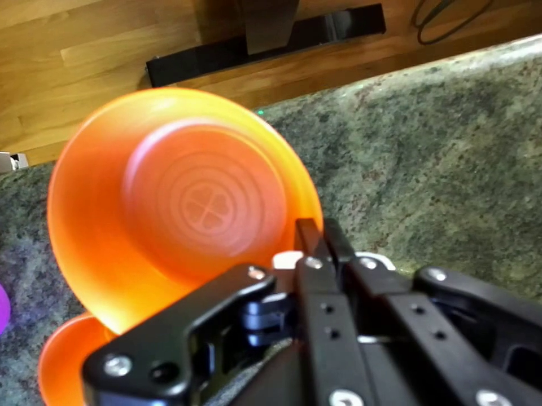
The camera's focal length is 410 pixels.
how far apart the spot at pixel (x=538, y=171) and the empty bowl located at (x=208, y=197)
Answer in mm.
Looks like 253 millimeters.

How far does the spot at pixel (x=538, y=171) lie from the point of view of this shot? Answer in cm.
31.8 centimeters, roughly.

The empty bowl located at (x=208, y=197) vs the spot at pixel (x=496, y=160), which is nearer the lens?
Going with the empty bowl located at (x=208, y=197).

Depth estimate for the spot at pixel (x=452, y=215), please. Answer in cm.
Its depth is about 31.8 centimeters.

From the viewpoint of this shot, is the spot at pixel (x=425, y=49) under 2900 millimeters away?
Yes.

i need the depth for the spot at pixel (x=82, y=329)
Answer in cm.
That's 24.9 centimeters.

